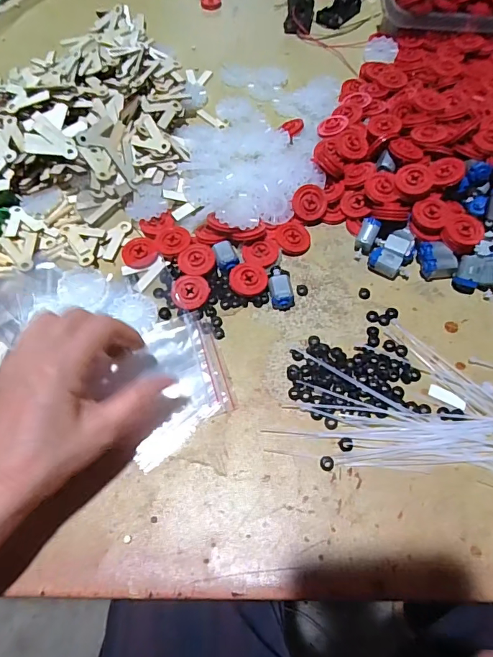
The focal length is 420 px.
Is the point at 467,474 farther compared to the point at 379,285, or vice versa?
the point at 379,285

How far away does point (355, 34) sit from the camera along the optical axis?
1.761 ft

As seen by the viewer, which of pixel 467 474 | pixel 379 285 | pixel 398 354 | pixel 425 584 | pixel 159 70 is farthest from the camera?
pixel 159 70

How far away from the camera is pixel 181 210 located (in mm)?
400

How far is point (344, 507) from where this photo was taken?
0.957ft

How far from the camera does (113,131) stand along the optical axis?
17.14 inches

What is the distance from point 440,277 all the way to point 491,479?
167 mm

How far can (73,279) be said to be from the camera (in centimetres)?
37.7

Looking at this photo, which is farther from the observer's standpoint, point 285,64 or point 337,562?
point 285,64

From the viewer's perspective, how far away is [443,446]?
30.7cm

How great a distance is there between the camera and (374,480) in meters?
0.300

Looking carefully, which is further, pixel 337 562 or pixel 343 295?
pixel 343 295

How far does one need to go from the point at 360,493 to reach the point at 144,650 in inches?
8.62

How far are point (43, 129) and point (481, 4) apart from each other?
513 millimetres

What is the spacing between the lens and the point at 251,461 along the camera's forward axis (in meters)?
0.309

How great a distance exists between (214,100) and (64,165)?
7.40 inches

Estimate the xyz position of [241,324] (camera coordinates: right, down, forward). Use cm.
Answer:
(-0.5, -0.3, 36.1)

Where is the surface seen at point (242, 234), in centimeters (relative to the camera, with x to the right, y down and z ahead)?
(-0.4, -8.4, 38.1)

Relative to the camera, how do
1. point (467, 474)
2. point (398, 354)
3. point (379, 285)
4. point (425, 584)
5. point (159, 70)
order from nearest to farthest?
point (425, 584), point (467, 474), point (398, 354), point (379, 285), point (159, 70)

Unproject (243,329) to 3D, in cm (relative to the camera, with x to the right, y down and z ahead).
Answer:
(-0.3, 0.1, 35.9)

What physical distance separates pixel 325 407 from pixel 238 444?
2.81 inches

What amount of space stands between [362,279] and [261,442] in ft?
0.561

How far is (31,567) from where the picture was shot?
10.95 inches
